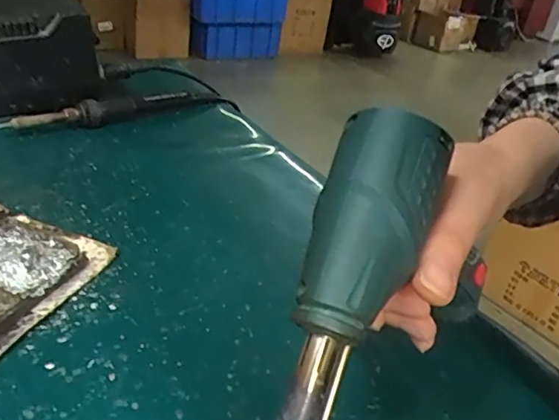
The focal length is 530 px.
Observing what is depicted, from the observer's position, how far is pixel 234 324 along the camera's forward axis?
0.308m

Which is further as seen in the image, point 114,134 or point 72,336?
point 114,134

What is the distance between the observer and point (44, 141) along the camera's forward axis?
1.486ft

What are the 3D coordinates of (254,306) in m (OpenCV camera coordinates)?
(-0.015, 0.058, 0.322)

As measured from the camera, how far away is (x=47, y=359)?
0.270m

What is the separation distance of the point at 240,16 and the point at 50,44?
8.214 feet

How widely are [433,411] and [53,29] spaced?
41.7 cm

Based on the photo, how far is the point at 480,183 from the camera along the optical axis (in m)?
0.224

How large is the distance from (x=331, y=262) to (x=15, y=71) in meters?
0.391

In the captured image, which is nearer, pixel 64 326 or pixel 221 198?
pixel 64 326

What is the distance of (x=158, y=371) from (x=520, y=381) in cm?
19.1

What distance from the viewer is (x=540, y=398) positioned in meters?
0.280

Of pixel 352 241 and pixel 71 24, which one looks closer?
pixel 352 241

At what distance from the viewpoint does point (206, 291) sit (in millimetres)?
327

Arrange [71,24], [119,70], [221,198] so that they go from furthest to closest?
[119,70] > [71,24] > [221,198]

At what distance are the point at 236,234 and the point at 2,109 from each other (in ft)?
0.836

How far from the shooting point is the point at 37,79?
1.558 ft

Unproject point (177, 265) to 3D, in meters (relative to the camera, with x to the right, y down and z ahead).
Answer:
(-0.066, 0.035, 0.344)

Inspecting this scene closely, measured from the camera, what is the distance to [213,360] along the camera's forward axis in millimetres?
283

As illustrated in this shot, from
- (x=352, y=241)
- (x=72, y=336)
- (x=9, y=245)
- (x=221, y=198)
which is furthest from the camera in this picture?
(x=221, y=198)

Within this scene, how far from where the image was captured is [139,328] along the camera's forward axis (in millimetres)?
296

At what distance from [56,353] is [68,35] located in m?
0.302

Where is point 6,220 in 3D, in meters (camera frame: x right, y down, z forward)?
(-0.170, 0.006, 0.332)
